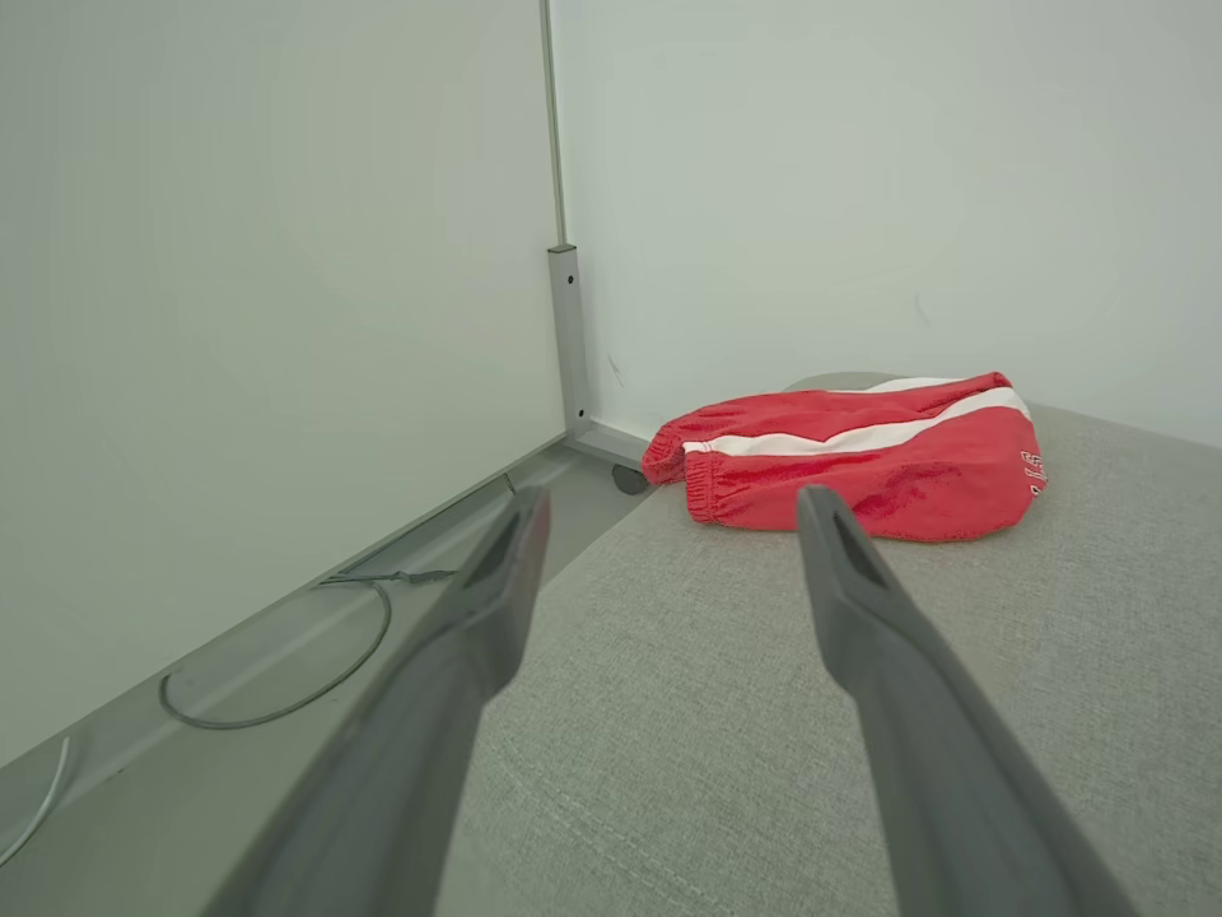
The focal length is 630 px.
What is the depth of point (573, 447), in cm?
101.5
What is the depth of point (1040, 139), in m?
0.567
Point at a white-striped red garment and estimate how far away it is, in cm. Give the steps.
Location: (918, 447)
Opposite edges: (647, 476), (1038, 452)
Size in pixels = sqrt((1038 - 647)^2 + (476 - 452)^2) = 392 px
Real size: about 24.6 cm
Distance from the camera = focal length * real size / size in pixels = 630 * 24.6 / 392 = 39.5 cm
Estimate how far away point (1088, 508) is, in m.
0.361
